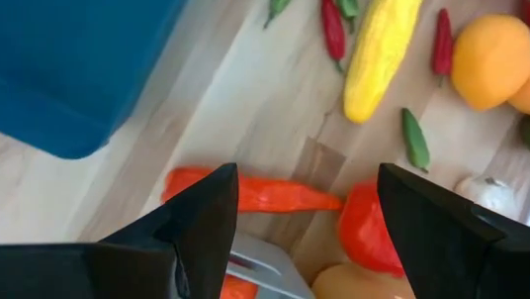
Sorting the image centre and the orange fruit @ (492,60) by x ascending, which comes first, the centre or the object?
The centre
Which of the orange fruit @ (492,60) or the yellow corn cob @ (384,41) could be slid left, as the camera sees it, without getting any closer to the other?
The yellow corn cob
